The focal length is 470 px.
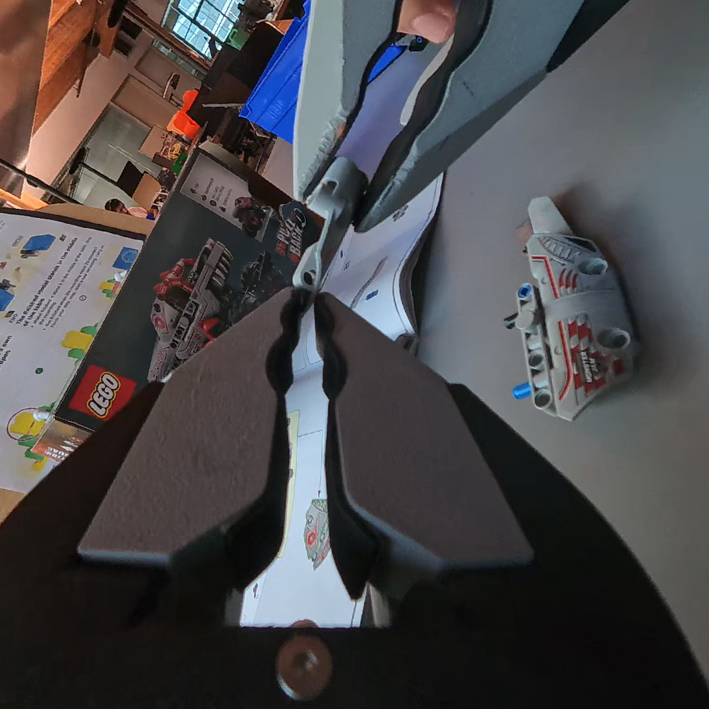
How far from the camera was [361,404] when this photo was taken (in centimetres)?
9.2

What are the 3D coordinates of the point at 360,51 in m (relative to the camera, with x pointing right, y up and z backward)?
(0.001, 0.075, -0.114)

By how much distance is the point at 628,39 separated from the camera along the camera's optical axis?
23.8 cm

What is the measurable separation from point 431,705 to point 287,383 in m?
0.069

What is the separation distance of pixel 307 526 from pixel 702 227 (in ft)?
0.696

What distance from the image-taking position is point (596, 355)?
6.32 inches

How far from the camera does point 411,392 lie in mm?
95

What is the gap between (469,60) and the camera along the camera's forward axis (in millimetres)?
121

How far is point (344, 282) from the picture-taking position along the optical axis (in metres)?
0.352

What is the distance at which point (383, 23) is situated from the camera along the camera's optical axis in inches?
4.48

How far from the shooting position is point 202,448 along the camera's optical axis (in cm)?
7.9

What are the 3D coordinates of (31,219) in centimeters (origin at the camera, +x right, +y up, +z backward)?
(-36.1, 15.0, -48.4)

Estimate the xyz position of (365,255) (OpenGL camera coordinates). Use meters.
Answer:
(0.005, 0.077, -0.361)

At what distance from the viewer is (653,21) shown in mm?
230

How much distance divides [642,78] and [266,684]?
0.267 m
